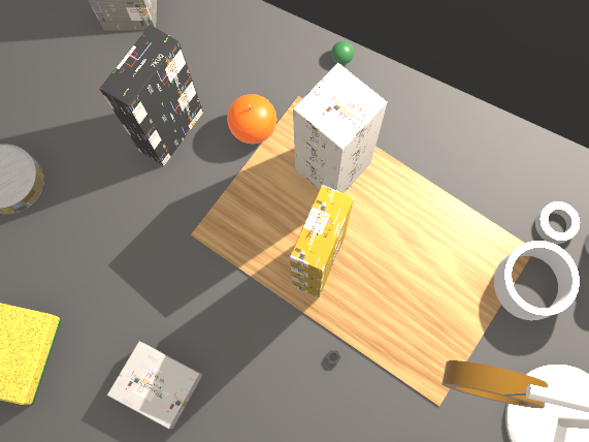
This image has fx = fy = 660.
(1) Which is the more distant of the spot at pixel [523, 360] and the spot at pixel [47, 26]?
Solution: spot at pixel [47, 26]
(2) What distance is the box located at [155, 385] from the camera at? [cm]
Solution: 78.4
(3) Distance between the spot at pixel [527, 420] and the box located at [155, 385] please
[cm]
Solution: 44.7
